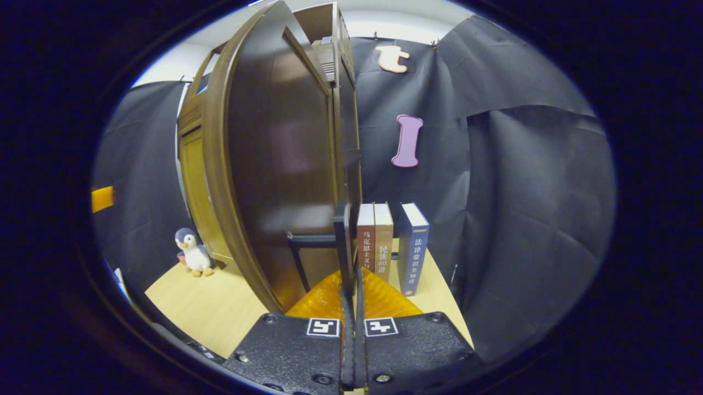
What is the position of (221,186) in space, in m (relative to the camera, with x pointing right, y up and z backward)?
(-0.064, 0.008, -0.068)

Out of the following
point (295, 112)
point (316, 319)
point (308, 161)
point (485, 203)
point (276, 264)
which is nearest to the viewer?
point (316, 319)

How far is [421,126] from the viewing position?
771 millimetres

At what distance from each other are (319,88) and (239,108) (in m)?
0.203

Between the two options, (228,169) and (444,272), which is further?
(444,272)

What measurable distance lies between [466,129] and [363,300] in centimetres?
104.1

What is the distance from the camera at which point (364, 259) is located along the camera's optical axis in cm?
41.2

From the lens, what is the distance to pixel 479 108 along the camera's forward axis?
50.7cm

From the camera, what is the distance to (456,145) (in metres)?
0.780

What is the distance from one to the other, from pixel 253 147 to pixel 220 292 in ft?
2.202

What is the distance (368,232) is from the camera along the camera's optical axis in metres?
0.382

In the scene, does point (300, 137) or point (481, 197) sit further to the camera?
point (481, 197)

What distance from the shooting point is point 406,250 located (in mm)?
408

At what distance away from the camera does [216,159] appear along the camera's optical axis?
63 millimetres

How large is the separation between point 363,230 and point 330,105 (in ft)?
0.988

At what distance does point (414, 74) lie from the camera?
26.56 inches

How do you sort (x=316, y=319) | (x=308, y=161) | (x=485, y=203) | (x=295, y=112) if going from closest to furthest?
(x=316, y=319) → (x=295, y=112) → (x=308, y=161) → (x=485, y=203)

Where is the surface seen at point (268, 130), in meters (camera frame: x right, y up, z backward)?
(-0.059, 0.057, -0.104)

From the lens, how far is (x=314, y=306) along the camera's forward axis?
8.2cm

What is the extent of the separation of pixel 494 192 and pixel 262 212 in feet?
2.649

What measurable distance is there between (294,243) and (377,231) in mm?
264

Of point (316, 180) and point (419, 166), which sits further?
point (419, 166)

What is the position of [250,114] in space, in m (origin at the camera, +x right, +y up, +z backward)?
(-0.062, 0.060, -0.080)
